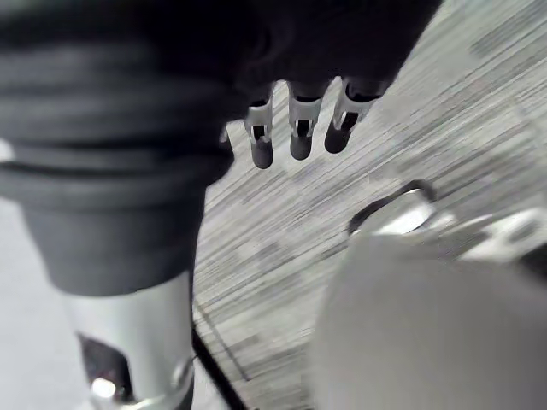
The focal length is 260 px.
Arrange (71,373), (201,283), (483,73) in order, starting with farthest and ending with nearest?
(201,283)
(71,373)
(483,73)

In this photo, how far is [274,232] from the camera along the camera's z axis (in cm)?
71.3

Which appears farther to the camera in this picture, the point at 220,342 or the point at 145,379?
the point at 220,342

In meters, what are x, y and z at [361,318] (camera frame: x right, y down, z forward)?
(0.075, 0.082, 0.205)

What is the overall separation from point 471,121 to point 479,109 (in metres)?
0.024

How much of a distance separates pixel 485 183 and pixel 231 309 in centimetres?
72.8

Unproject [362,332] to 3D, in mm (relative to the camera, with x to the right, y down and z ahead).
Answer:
(73, 89, 195)

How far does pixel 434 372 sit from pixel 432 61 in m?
0.576

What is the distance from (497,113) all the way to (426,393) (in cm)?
56.3

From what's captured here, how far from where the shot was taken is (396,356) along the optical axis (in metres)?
0.167

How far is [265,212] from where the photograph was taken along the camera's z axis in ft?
2.335

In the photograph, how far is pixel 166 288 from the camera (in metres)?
0.067

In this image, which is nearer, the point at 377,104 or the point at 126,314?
the point at 126,314

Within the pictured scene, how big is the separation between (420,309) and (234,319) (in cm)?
72.9

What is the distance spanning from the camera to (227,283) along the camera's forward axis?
80.5 centimetres

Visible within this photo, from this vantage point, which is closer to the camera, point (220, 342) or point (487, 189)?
point (487, 189)

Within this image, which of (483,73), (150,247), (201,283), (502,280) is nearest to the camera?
(150,247)

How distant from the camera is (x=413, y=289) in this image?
19.4cm

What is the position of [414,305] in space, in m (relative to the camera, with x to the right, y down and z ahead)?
(0.105, 0.064, 0.183)

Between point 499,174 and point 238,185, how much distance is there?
0.581 m

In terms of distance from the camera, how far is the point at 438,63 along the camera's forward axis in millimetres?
499

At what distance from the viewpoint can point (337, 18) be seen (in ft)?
0.191

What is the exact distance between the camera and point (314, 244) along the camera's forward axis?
676 millimetres
